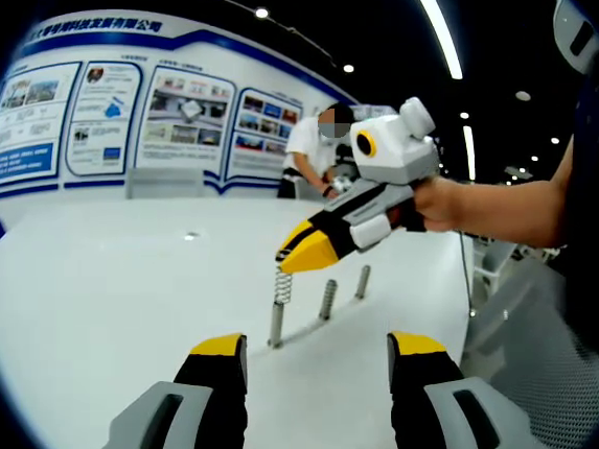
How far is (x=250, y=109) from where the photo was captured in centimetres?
228.7

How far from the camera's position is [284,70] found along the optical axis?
238.2 centimetres

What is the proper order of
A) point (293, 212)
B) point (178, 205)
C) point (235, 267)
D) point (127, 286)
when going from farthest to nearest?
point (293, 212)
point (178, 205)
point (235, 267)
point (127, 286)

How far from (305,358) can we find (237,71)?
2.678m

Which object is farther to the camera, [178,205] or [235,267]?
[178,205]

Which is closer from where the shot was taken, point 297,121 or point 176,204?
point 176,204

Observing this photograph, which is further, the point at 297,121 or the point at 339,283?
the point at 297,121

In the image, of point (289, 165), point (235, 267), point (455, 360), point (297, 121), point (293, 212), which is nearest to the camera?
point (455, 360)

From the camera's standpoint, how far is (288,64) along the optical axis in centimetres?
236.7

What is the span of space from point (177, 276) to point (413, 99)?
404 mm

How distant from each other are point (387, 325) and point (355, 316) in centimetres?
5.0

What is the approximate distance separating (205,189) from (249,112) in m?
1.014

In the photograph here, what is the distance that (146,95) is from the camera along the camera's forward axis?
4.722ft

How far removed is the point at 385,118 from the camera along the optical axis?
17.1 cm

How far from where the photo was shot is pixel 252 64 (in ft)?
6.774

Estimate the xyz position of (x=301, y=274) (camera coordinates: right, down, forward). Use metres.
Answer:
(0.004, 0.096, 0.421)

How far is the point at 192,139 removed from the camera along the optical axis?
1.955 meters

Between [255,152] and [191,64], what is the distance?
133.5 cm

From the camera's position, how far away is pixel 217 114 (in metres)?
2.046

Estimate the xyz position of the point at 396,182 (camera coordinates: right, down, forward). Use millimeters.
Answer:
(88, -39, 185)

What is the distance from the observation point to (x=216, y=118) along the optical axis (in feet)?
6.742

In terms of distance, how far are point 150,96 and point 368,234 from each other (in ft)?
7.570

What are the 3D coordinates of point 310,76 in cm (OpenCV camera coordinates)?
(13.3, -214.1, 268.9)
